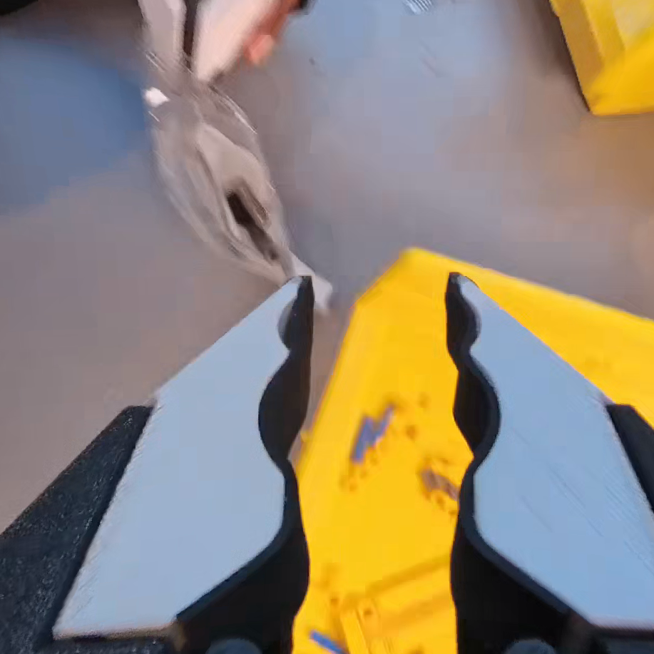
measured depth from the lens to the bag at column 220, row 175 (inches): 9
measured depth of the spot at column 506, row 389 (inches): 4
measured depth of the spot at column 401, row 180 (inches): 13
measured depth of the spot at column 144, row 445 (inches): 3
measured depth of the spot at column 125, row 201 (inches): 13
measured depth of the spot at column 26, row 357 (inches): 12
